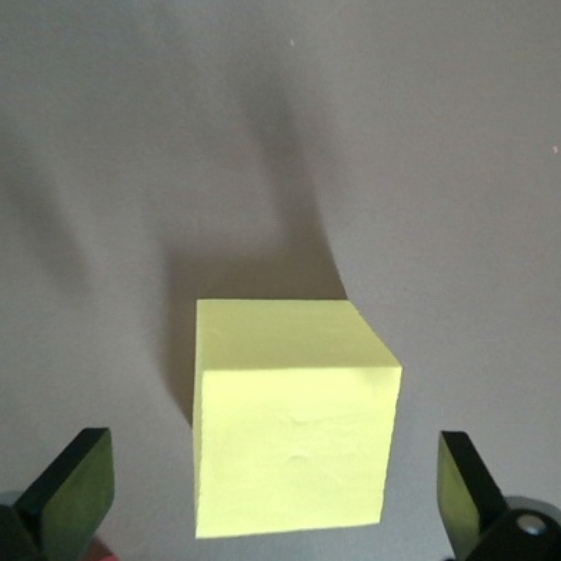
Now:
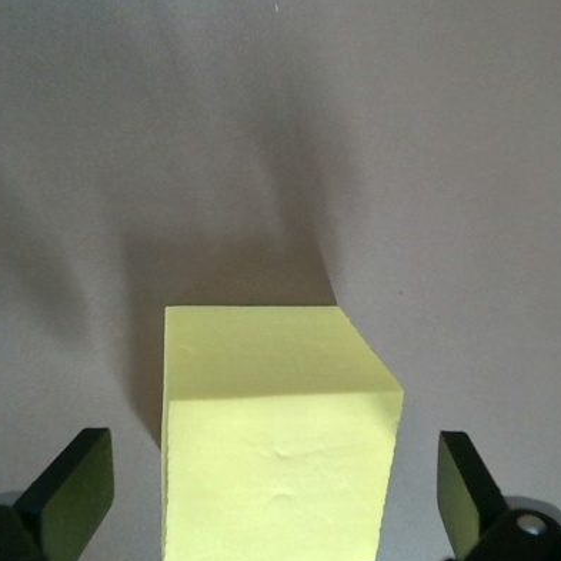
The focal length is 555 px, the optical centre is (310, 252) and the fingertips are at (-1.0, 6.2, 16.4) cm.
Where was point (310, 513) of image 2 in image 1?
[322, 473]
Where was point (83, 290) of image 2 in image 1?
[124, 285]
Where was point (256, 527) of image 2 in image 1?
[275, 484]
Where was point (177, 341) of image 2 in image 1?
[208, 326]
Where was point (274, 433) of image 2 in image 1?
[291, 402]
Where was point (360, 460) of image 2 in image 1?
[365, 427]
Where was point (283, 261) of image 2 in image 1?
[299, 260]
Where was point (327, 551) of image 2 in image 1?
[337, 509]
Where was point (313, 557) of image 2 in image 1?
[325, 513]
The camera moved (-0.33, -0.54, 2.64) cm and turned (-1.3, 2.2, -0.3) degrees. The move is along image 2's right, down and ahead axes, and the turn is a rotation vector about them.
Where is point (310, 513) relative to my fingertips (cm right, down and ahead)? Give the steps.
Same point in image 1: (322, 473)
Lens distortion: small
Corrected for the turn = (322, 473) rotated by (1.3, -2.2, 0.3) degrees = (300, 459)
Parallax in y = 459 - 513 = -54 px
Pixels from centre = 459 - 252 = 207 px
Depth = (focal length × move down - pixels from centre × move ahead) / parallax = (555 × (-0.54) - 207 × 2.64) / (-54) = (-299.7 - 546.48) / (-54) = -846.18 / (-54) = 15.7 cm
Right of the camera = (x - centre x) × depth / focal length = (310 - 310) × 15.7 / 555 = 0.0 cm
Down from the camera = (y - centre y) × depth / focal length = (513 - 252) × 15.7 / 555 = 7.4 cm
Offset = (right, down, depth) - fingertips = (0.0, 7.4, 15.7) - (-1.0, 6.2, 16.4) = (1.0, 1.2, -0.7) cm
Is that point where the fingertips would close? maybe
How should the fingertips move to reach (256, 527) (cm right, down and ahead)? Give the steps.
Same point in image 1: (275, 484)
Lens distortion: small
Corrected for the turn = (275, 484) rotated by (1.3, -2.2, 0.3) degrees = (253, 470)
Parallax in y = 470 - 527 = -57 px
Pixels from centre = 470 - 252 = 218 px
Depth = (focal length × move down - pixels from centre × move ahead) / parallax = (555 × (-0.54) - 218 × 2.64) / (-57) = (-299.7 - 575.52) / (-57) = -875.22 / (-57) = 15.4 cm
Right of the camera = (x - centre x) × depth / focal length = (256 - 310) × 15.4 / 555 = -1.5 cm
Down from the camera = (y - centre y) × depth / focal length = (527 - 252) × 15.4 / 555 = 7.6 cm
Offset = (right, down, depth) - fingertips = (-1.5, 7.6, 15.4) - (-1.0, 6.2, 16.4) = (-0.5, 1.4, -1.0) cm
Is that point where the fingertips would close? maybe
